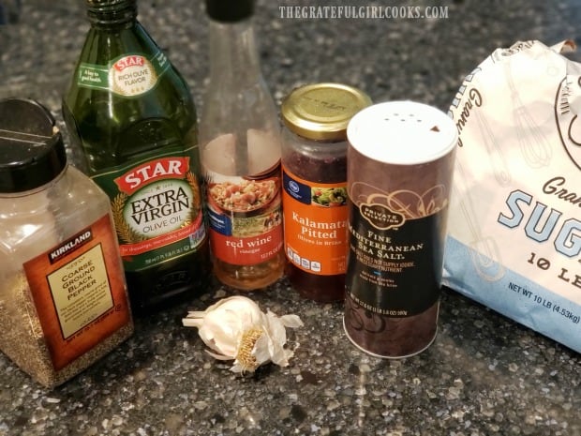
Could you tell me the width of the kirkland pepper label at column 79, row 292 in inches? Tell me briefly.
Looks like 2.7 inches.
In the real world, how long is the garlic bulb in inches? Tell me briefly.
Best guess, 3.1 inches.
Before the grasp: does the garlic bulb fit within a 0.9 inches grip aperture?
No
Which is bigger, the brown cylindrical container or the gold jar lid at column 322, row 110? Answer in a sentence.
That would be the brown cylindrical container.
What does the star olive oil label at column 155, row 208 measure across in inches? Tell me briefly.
Close to 2.9 inches.
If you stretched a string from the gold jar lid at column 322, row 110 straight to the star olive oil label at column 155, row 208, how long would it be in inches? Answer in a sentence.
I'd say 5.4 inches.
